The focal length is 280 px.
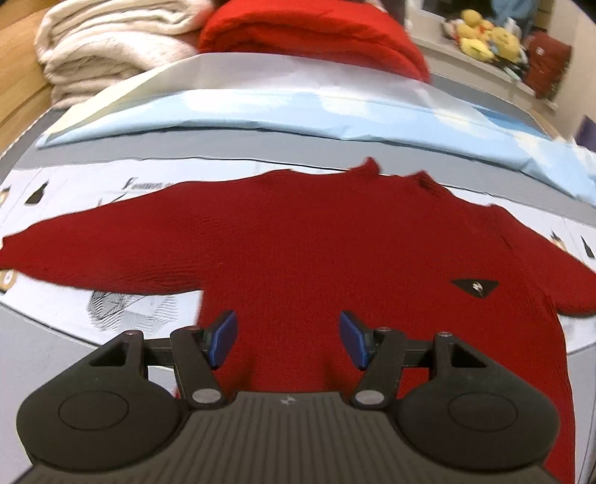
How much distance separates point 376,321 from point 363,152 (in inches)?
12.73

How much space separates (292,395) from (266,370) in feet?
0.620

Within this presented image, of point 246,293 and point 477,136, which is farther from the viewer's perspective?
point 477,136

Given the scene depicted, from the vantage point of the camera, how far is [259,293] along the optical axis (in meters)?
0.278

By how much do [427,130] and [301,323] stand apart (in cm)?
50.2

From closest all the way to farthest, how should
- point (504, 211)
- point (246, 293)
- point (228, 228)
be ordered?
point (246, 293)
point (228, 228)
point (504, 211)

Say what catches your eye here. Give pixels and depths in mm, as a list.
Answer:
- white printed bed sheet (112,194): 374 mm
- dark red knitted sweater (298,253): 303 mm

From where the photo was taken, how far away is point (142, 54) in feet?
1.524

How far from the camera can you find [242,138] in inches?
18.51

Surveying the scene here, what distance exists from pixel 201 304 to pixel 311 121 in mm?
403

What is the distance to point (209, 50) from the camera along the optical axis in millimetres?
495

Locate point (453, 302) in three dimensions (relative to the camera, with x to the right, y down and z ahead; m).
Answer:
(0.191, 0.064, 0.280)

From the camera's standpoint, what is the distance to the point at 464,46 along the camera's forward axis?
776mm

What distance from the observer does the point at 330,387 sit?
0.743 ft

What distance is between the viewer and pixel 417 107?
1.851 ft

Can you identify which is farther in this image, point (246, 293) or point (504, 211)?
point (504, 211)

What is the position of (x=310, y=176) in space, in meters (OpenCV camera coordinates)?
(0.029, -0.101, 0.379)

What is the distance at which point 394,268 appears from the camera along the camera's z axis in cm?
30.0
